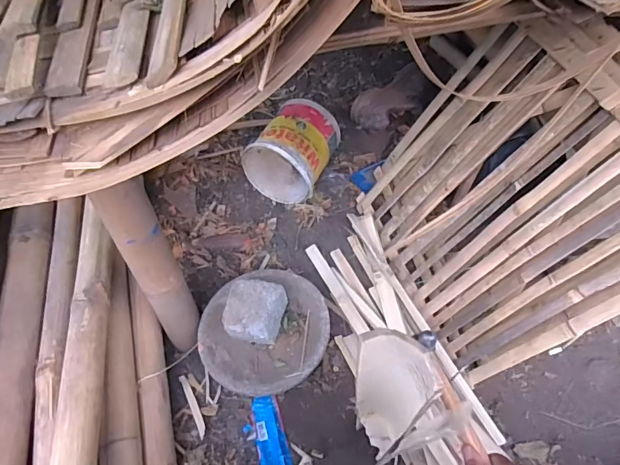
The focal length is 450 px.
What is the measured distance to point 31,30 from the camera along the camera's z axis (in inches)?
13.12

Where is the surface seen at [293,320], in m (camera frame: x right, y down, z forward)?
(-0.032, 0.171, 0.877)

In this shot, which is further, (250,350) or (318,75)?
(318,75)

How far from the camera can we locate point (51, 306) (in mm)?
810

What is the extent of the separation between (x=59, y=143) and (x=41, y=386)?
55.3 centimetres

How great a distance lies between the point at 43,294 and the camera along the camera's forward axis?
82.6cm

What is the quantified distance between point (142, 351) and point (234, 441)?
0.235m

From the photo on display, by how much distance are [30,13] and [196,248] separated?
0.726m

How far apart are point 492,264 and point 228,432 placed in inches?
21.74

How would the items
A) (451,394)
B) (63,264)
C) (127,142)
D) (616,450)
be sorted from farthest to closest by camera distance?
(63,264)
(616,450)
(451,394)
(127,142)

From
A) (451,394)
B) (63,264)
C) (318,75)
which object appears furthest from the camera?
(318,75)

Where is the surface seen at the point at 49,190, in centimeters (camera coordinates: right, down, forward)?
(-17.7, -2.8, 30.7)

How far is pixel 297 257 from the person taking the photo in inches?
39.59

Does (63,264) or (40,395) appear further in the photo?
(63,264)

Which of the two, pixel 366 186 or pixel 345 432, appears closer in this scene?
pixel 345 432

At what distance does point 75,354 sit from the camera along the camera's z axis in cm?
71.3

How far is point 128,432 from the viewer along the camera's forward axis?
73.8cm

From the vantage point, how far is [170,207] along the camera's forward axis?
43.90 inches

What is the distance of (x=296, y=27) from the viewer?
282 mm

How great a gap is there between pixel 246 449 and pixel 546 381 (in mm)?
548

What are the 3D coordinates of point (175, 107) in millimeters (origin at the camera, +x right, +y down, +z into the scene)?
(-85, -79, 283)

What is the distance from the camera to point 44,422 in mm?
688

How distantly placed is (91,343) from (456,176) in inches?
27.73
